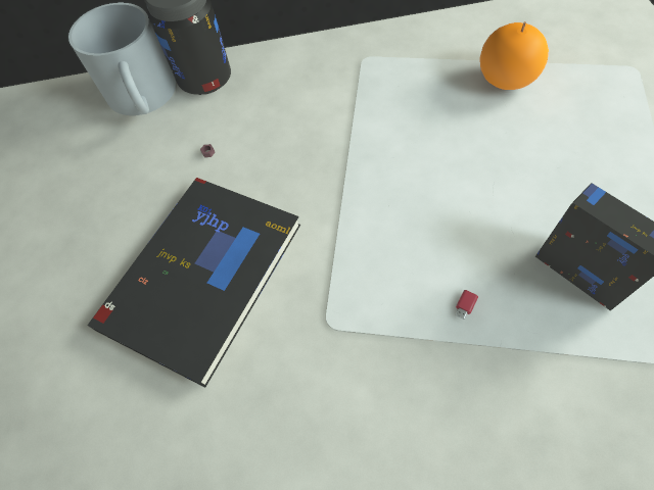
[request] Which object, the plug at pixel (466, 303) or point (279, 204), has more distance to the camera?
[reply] point (279, 204)
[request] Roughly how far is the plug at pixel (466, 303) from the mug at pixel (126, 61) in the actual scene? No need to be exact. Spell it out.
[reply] forty-one centimetres
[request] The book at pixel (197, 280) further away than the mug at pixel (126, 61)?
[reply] no
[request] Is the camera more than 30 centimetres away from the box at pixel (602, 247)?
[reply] yes
